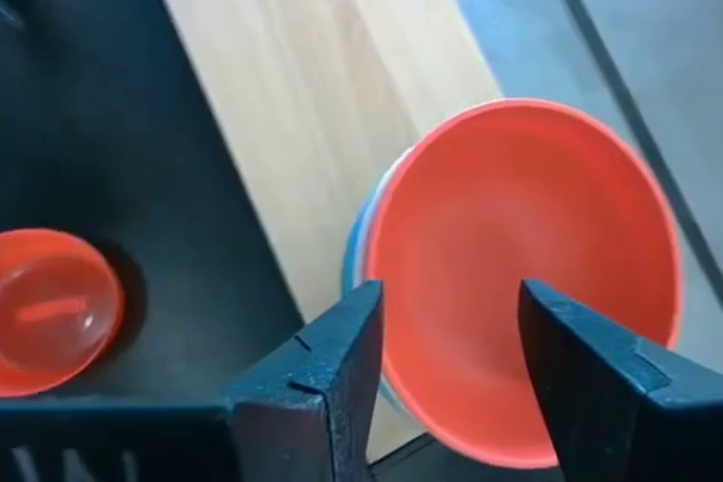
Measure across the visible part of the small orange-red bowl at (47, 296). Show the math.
Actual size ≈ 12.3 cm
Edges: (46, 230), (46, 389)
Apparent size = 389 - 230 = 159 px
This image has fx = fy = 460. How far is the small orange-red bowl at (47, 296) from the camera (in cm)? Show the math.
Distance = focal length · actual size / apparent size = 460 · 12.3 / 159 = 35.6 cm
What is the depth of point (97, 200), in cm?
40.0
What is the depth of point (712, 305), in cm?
158.7
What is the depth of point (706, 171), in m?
1.671
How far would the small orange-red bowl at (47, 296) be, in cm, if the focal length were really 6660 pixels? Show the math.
Distance = focal length · actual size / apparent size = 6660 · 12.3 / 159 = 515.2 cm
